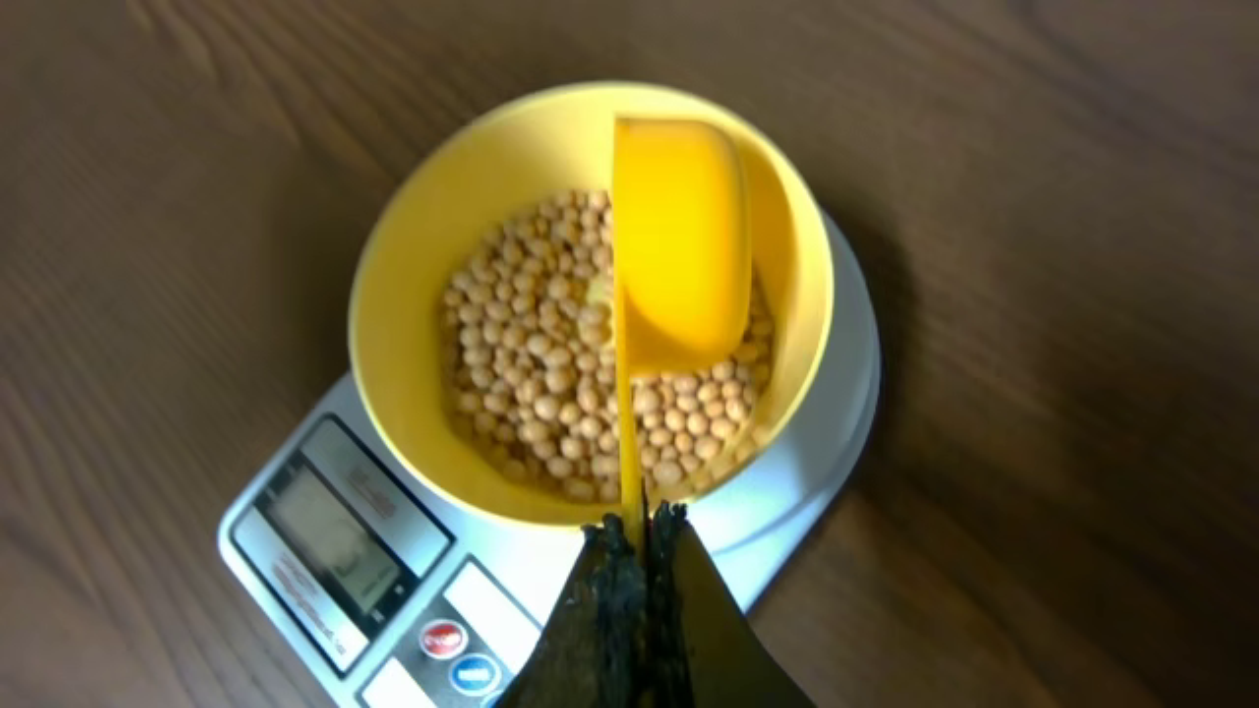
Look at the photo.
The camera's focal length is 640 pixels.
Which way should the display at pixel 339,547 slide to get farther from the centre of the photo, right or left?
Left

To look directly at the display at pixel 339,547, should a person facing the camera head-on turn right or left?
Right

